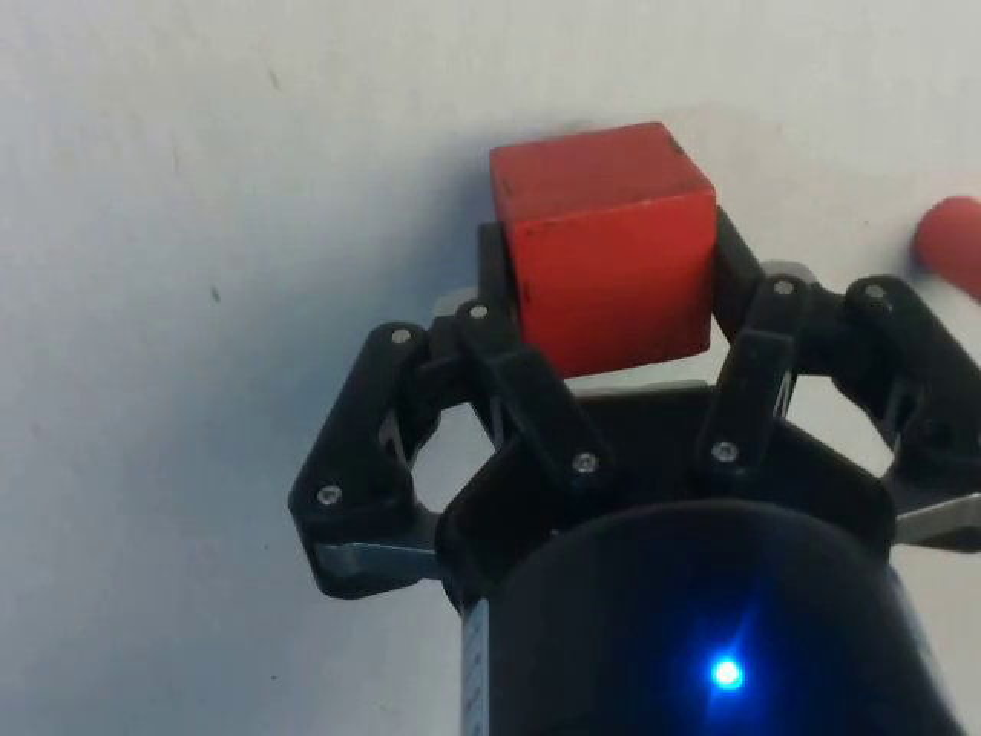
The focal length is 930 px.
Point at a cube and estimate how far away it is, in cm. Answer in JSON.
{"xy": [606, 246], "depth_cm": 20.7}
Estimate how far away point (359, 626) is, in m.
0.385
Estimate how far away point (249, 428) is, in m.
0.322
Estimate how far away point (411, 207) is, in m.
0.289
